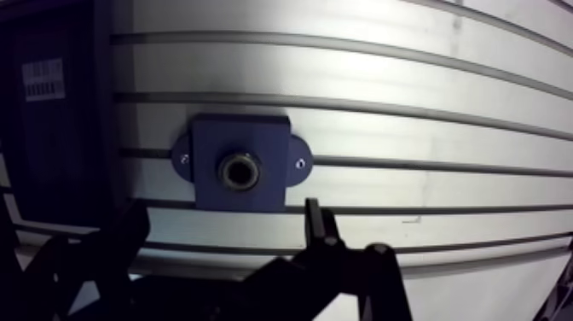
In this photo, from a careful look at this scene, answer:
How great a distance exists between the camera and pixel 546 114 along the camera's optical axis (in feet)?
0.902

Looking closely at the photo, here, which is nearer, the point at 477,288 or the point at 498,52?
the point at 498,52

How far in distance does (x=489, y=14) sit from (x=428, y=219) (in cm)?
21.7

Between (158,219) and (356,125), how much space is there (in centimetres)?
20.4

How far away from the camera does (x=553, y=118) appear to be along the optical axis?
0.277m

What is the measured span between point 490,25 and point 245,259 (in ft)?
1.092

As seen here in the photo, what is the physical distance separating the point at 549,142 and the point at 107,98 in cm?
45.9

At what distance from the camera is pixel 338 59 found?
0.247m

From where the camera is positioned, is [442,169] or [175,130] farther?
[442,169]

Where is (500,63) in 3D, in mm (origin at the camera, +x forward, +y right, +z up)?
(252, 210, 102)

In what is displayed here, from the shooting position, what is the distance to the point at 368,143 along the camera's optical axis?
0.278 meters

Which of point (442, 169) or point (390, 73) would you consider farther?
point (442, 169)

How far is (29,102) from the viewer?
23.2 centimetres

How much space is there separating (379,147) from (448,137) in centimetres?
7.2

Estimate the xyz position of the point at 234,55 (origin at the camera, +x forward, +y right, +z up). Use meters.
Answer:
(0.242, -0.037, 0.088)

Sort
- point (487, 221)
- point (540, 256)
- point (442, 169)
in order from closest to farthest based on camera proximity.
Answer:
1. point (442, 169)
2. point (487, 221)
3. point (540, 256)

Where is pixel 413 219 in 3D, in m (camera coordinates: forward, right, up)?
(0.315, 0.134, -0.052)

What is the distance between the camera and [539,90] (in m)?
0.264

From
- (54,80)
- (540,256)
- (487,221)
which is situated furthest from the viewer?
(540,256)

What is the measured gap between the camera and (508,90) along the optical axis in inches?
10.35

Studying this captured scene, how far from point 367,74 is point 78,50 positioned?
0.242m

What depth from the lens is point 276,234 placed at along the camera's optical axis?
0.310 metres

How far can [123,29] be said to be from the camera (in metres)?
0.224
